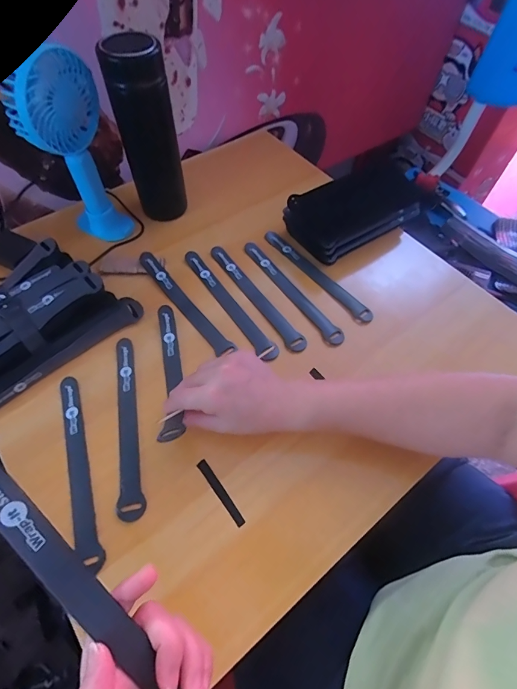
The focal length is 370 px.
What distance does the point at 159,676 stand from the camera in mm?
205

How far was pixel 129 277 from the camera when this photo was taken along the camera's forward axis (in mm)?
505

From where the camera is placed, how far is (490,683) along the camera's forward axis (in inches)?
7.36

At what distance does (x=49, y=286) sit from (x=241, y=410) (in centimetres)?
29.8

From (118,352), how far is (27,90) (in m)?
0.293

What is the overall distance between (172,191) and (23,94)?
0.205m

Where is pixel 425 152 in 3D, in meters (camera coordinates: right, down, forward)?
(0.541, -0.621, 1.190)

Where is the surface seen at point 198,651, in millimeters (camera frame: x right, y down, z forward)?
(-36, 185, 222)

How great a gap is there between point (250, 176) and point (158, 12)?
0.273m

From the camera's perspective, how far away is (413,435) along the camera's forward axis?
35.1cm

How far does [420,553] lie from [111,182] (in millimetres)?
720

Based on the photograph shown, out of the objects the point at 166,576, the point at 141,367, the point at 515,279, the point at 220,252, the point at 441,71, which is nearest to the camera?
the point at 166,576

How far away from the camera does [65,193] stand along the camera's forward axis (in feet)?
2.017

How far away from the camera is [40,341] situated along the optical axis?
1.380ft

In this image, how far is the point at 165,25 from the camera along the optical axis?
1.823 feet

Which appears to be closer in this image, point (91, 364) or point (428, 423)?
point (428, 423)

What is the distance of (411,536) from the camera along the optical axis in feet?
1.401

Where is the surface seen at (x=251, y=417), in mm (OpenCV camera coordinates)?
(-6, 68, 344)

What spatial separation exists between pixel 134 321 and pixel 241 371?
0.186 meters

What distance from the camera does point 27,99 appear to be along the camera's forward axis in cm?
39.2

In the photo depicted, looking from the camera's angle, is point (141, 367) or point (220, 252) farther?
point (220, 252)

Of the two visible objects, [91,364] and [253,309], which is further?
[253,309]

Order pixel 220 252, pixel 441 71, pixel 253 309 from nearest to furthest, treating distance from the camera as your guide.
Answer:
pixel 253 309
pixel 220 252
pixel 441 71
